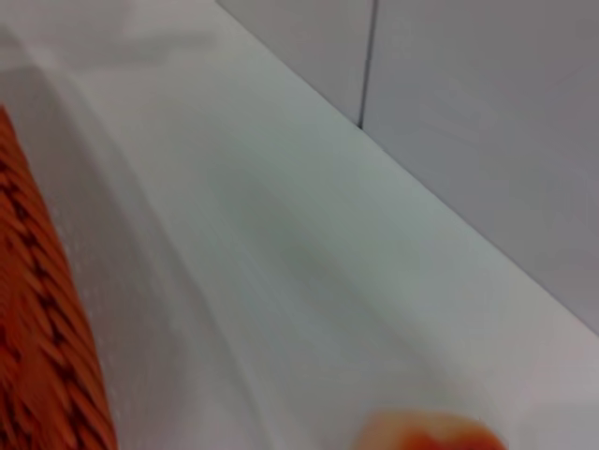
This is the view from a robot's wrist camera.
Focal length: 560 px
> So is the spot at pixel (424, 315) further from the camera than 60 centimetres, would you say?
no
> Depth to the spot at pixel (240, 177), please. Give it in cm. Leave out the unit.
29.8
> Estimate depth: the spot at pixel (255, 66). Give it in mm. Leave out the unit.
341
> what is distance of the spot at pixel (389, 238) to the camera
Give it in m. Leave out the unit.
0.279
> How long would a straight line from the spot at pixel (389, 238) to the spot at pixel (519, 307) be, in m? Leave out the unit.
0.067
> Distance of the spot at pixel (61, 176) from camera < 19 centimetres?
no
